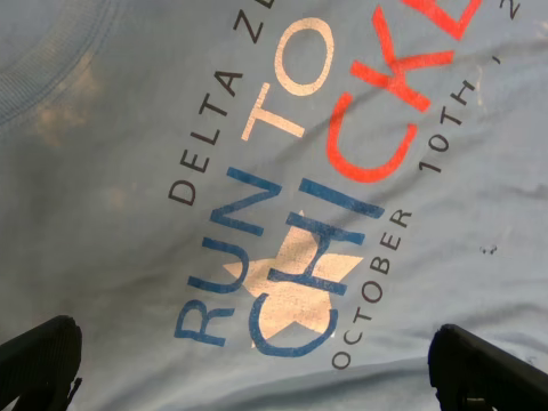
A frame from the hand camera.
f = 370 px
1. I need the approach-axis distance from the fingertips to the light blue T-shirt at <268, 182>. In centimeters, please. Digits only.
12.2
